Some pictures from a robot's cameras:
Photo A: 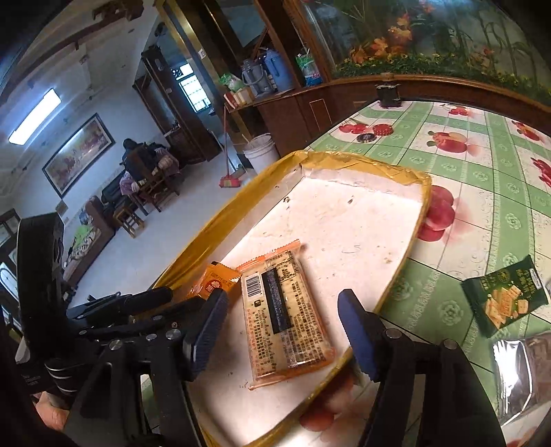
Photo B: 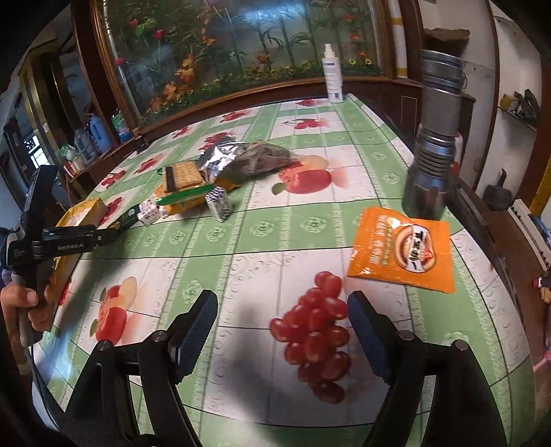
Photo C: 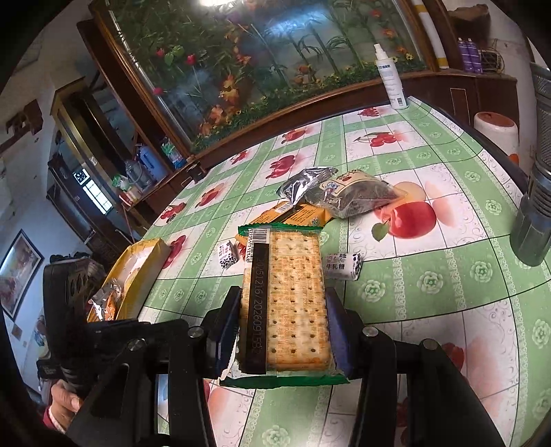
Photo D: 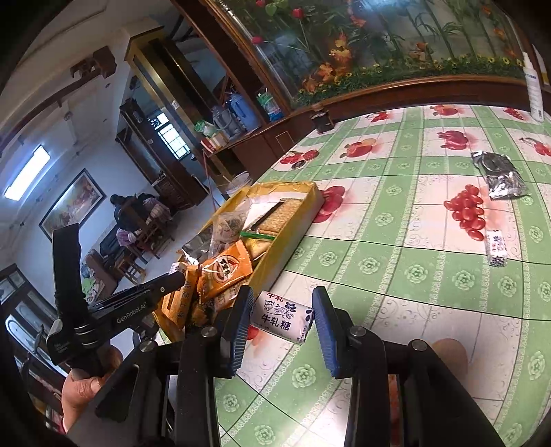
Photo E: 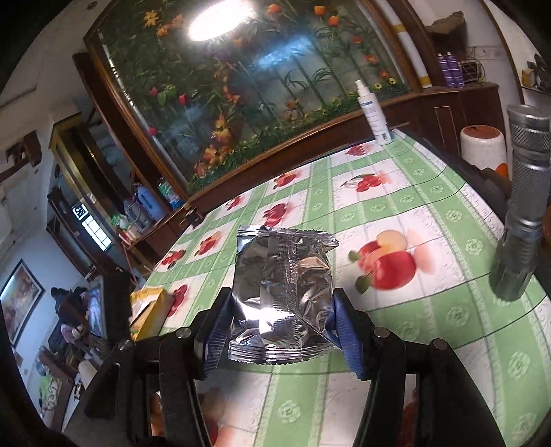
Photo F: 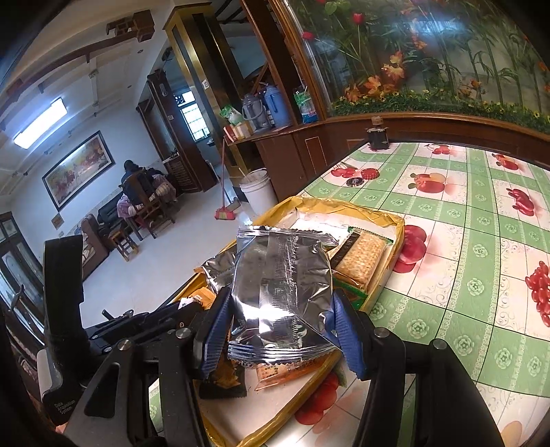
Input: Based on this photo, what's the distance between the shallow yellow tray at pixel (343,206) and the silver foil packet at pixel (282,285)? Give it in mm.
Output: 197
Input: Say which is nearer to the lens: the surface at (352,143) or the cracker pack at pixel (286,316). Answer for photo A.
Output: cracker pack at pixel (286,316)
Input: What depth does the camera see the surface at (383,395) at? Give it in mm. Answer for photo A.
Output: 45
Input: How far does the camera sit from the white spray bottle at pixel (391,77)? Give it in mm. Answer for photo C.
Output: 333
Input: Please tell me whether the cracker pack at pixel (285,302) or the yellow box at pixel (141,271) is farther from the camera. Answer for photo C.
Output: yellow box
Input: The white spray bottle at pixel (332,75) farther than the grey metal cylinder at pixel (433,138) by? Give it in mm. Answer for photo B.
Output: 298
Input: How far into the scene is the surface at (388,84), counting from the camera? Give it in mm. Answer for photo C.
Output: 352
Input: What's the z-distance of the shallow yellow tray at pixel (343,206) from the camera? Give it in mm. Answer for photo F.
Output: 281
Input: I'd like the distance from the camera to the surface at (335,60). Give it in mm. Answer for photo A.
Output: 978
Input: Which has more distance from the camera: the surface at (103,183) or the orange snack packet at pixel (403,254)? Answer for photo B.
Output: surface at (103,183)
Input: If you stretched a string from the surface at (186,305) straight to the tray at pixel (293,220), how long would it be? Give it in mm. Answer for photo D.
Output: 187
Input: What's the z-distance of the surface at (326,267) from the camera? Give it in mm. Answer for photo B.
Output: 162
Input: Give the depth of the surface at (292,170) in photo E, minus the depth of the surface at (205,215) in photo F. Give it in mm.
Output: -2048
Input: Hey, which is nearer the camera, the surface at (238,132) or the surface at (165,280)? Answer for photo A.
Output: surface at (165,280)
